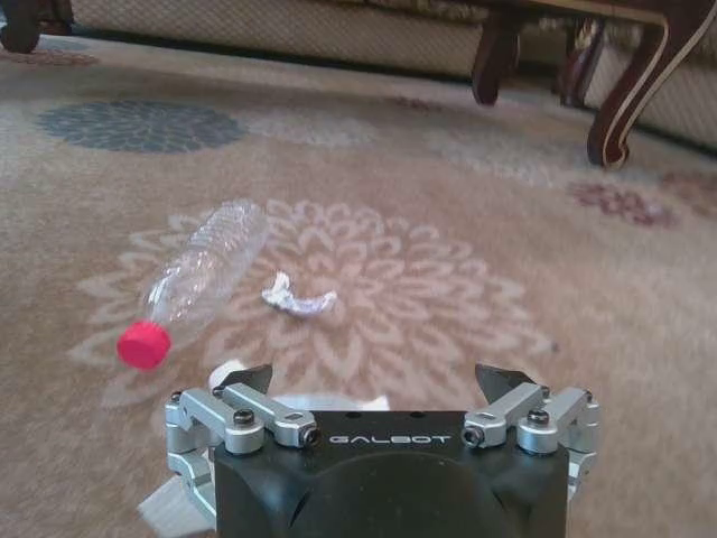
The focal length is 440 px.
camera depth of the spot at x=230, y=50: 180 cm
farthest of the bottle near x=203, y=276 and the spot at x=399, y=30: the spot at x=399, y=30
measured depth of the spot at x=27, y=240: 45 cm
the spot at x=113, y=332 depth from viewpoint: 35 cm
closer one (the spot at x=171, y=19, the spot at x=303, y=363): the spot at x=303, y=363
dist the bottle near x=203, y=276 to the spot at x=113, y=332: 8 cm
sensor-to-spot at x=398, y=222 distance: 61 cm
